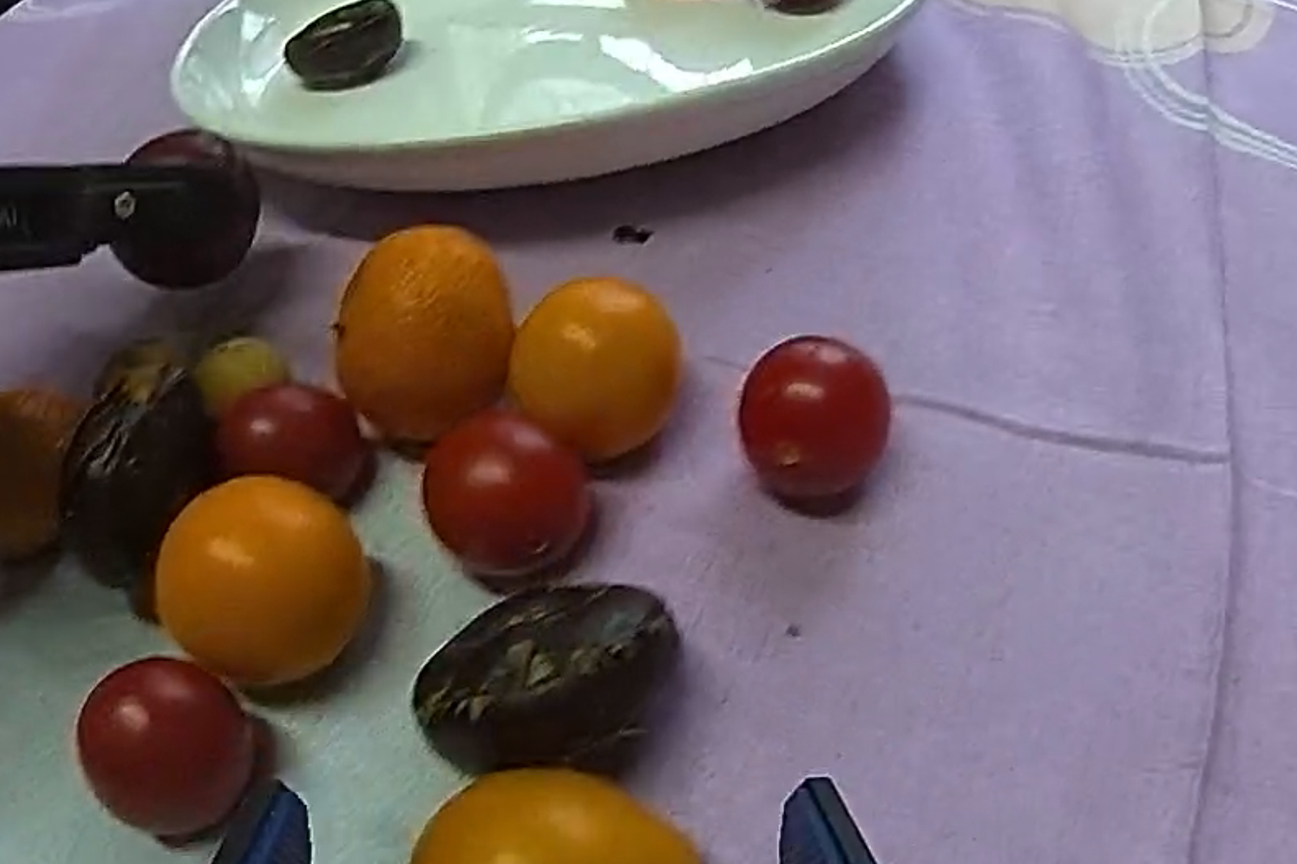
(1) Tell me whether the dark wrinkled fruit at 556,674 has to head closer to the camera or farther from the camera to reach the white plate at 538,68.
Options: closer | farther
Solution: farther
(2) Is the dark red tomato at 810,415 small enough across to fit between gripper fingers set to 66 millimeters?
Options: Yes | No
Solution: Yes
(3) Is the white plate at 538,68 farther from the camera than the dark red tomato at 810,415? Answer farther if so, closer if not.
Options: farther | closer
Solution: farther
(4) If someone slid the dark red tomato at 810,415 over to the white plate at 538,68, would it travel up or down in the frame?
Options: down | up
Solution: up
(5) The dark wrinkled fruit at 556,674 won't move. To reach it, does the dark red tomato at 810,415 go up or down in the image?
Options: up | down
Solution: down
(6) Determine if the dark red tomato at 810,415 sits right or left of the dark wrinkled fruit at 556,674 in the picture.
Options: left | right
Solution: right
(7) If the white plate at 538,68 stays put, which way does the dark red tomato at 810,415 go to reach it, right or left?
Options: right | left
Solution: left
